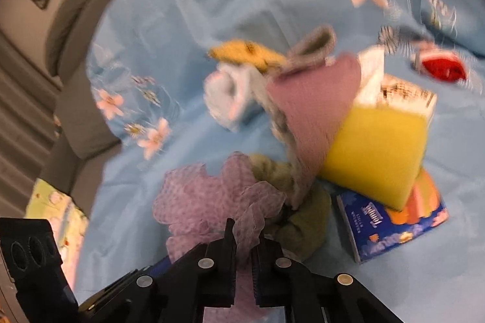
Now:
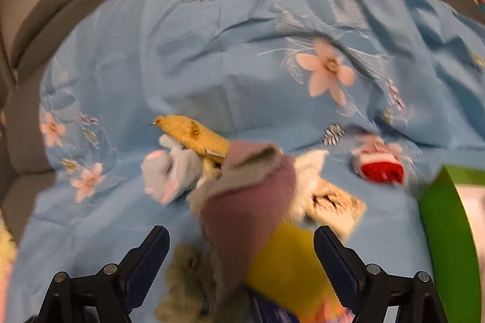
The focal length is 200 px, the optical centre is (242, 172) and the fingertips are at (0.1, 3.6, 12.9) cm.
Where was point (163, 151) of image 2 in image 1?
[222, 74]
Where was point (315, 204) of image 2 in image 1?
[385, 95]
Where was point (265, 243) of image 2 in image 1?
[342, 119]
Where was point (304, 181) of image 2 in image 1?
[369, 71]
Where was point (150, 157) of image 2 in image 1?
[211, 81]
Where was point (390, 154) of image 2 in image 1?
[448, 53]
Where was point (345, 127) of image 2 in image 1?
[397, 31]
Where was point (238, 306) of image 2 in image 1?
[323, 204]
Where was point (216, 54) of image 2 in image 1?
out of view
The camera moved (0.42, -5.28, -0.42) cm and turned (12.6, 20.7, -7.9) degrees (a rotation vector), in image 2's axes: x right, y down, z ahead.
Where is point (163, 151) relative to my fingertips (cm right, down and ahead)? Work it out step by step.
Same point in image 1: (222, 74)
Lens distortion: too large to triangulate
Depth ≈ 22.3 cm
Right of the camera ≈ -9.4 cm
Down from the camera ≈ -2.4 cm
Offset = (right, down, depth) − fingertips = (-9.4, -2.4, 22.3) − (0.1, 3.6, 12.9) = (-9.5, -6.0, 9.4) cm
Would the fingertips close on that exact spot? no
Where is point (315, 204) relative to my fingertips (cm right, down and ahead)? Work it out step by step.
Same point in image 1: (385, 95)
Lens distortion: too large to triangulate
Depth ≈ 19.5 cm
Right of the camera ≈ 7.6 cm
Down from the camera ≈ 3.3 cm
Offset = (right, down, depth) − fingertips = (7.6, 3.3, 19.5) − (0.1, 3.6, 12.9) = (7.5, -0.3, 6.6) cm
Would the fingertips close on that exact spot? no
